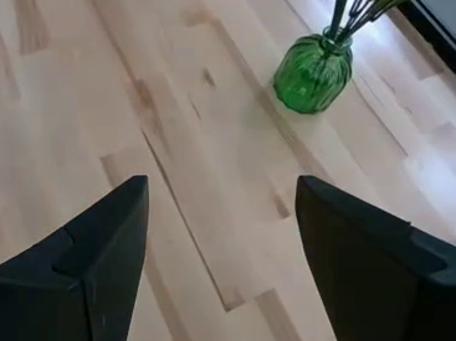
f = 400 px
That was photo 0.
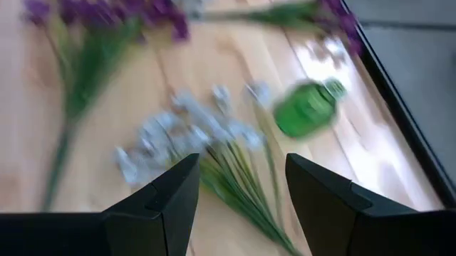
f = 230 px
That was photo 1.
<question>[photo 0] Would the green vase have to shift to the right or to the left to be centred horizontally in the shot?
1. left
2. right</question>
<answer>1</answer>
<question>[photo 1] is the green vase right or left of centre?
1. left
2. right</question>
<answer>2</answer>
